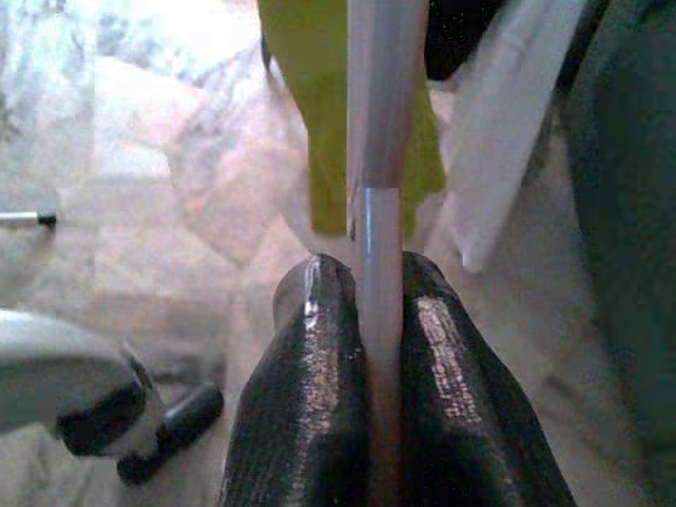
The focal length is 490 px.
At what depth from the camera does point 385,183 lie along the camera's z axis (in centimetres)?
7.0

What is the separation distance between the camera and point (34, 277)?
876mm

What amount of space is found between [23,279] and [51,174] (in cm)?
23.5

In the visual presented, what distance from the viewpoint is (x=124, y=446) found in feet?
1.697

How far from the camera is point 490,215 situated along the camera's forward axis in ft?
2.585

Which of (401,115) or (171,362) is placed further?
(171,362)

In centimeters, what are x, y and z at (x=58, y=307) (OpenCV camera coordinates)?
(-49.0, 9.5, 85.1)

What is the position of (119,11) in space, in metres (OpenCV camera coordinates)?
(-0.557, -0.616, 1.220)

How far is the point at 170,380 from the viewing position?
2.624 feet

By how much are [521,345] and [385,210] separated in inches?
34.50

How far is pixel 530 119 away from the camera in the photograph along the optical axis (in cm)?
61.4

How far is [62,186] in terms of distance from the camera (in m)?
0.967

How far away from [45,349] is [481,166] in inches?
22.67

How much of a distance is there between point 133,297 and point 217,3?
0.823m

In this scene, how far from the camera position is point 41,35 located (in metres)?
1.170

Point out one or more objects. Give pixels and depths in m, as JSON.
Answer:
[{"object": "pink bar", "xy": [377, 197], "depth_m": 0.069}]

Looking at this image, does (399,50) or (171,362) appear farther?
(171,362)
